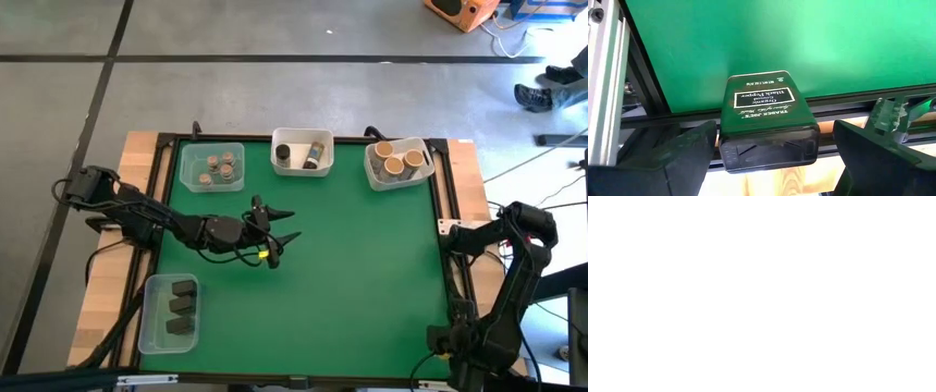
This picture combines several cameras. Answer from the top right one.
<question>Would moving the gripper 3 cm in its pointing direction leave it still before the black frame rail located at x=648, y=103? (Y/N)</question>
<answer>Y</answer>
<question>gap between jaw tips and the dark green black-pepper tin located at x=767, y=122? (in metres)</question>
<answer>0.009</answer>
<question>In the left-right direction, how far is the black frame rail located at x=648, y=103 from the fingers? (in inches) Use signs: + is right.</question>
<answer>-4.8</answer>
